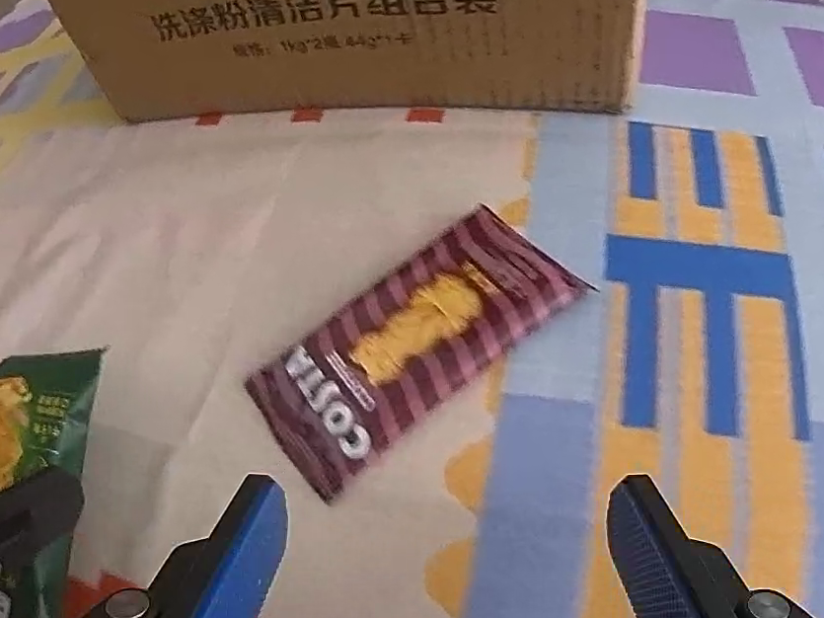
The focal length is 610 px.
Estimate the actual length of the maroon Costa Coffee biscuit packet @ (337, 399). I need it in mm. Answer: 91mm
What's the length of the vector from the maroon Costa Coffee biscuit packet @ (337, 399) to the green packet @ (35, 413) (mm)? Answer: 86mm
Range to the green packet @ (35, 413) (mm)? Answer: 138mm
